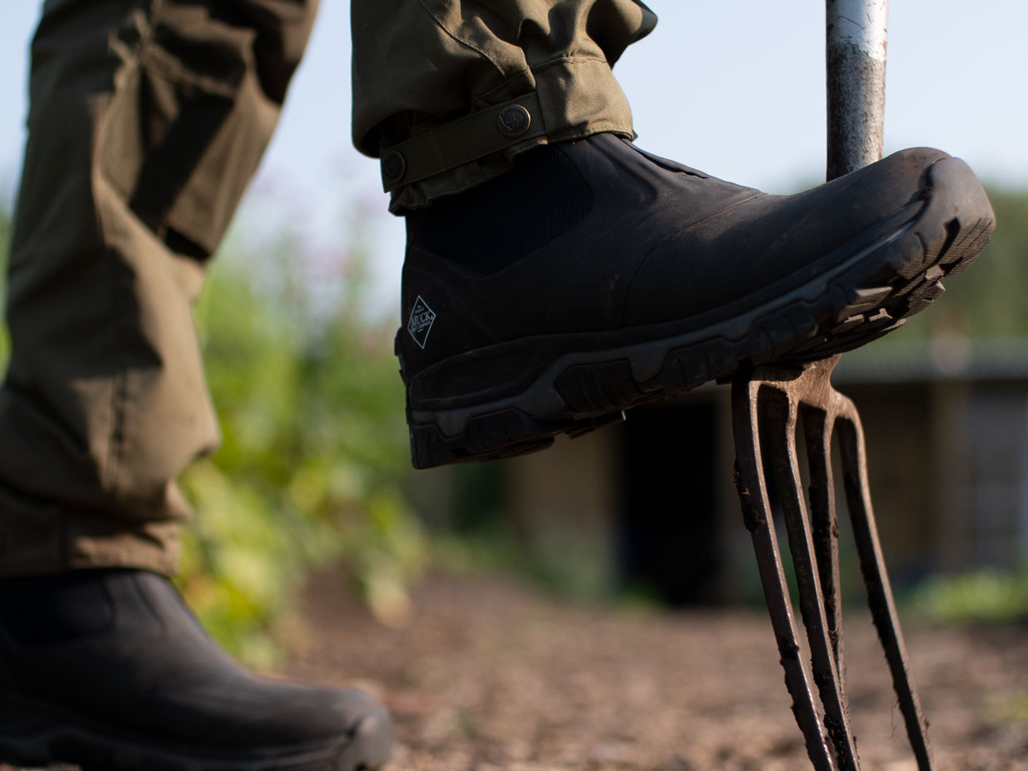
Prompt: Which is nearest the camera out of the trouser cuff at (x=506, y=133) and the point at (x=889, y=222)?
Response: The point at (x=889, y=222)

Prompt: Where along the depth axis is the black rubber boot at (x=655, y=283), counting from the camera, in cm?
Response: ~68.2 centimetres

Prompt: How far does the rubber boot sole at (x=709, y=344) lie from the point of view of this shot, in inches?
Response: ~25.8 inches

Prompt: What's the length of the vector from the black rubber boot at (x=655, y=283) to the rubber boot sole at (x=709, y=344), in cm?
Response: ~4.9 centimetres

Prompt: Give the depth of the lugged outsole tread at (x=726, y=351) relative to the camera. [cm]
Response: ~64.7 centimetres

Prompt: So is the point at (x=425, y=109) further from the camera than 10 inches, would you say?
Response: Yes

